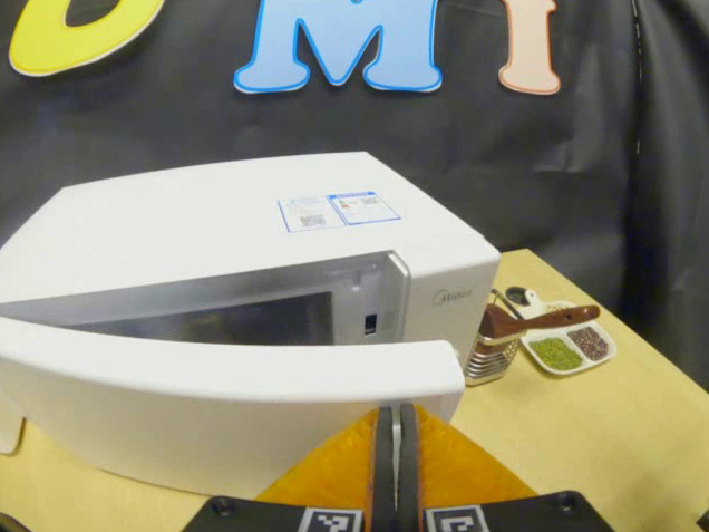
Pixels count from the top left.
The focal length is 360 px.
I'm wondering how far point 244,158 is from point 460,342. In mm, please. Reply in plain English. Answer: The estimated distance from point 244,158 to point 460,342 is 463 mm.
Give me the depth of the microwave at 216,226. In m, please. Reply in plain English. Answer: The distance from the camera to the microwave at 216,226 is 0.260 m.
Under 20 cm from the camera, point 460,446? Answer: yep
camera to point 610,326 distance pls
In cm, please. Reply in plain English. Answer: The estimated depth of point 610,326 from the camera is 52.1 cm.
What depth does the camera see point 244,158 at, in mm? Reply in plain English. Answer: Point 244,158 is at a depth of 545 mm.
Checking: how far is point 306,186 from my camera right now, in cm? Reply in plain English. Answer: In this image, the depth of point 306,186 is roughly 33.8 cm.
